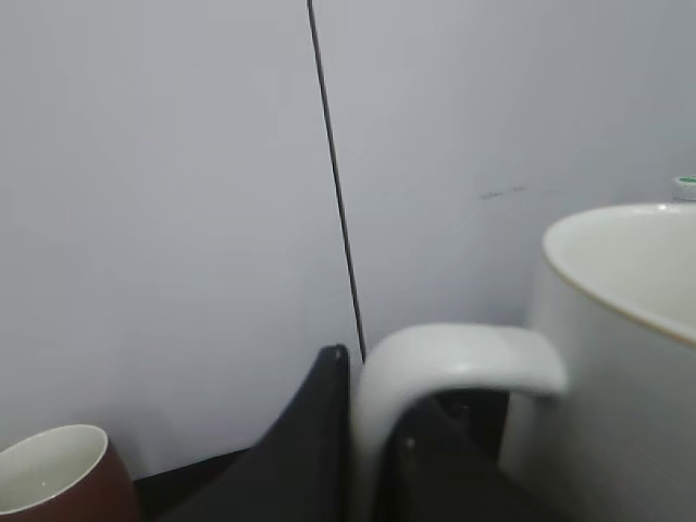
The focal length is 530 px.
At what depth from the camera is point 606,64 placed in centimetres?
45.7

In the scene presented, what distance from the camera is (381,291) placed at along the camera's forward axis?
45.7 centimetres

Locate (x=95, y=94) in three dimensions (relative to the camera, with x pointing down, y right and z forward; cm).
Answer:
(-10.1, -17.2, 36.6)

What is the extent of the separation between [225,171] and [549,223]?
287 millimetres

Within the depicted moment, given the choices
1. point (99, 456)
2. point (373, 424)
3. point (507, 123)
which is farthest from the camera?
point (507, 123)

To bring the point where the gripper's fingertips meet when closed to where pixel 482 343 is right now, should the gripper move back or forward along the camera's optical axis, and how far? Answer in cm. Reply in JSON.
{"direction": "back", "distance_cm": 3.6}

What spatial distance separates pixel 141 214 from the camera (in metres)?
0.39

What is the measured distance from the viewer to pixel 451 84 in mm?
429

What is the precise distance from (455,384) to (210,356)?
38.2 centimetres

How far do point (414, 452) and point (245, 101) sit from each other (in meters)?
0.35

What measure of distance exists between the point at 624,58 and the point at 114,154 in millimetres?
419

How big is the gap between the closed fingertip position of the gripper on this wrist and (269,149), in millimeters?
308

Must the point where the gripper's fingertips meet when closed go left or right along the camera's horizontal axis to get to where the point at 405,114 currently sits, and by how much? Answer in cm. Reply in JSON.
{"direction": "right", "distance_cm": 4.3}

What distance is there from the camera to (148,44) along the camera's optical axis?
1.202ft

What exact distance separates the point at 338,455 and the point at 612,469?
39 mm

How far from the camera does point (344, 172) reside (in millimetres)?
424

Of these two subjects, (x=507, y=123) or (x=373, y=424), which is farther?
(x=507, y=123)

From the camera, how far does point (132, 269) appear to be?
0.40 meters

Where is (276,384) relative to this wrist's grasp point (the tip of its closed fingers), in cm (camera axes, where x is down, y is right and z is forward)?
(8.8, -6.3, 33.3)

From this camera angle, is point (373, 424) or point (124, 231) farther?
point (124, 231)

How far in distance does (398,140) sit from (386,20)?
0.09 meters

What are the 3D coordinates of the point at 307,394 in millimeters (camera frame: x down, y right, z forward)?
(27, -7, 94)

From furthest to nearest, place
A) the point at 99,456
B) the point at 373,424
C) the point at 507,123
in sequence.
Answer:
the point at 507,123 → the point at 99,456 → the point at 373,424

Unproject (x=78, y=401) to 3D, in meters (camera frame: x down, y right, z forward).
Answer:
(0.122, -0.207, 0.416)

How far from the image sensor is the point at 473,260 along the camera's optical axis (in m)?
0.47

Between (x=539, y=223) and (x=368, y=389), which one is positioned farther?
(x=539, y=223)

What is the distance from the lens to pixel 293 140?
407 mm
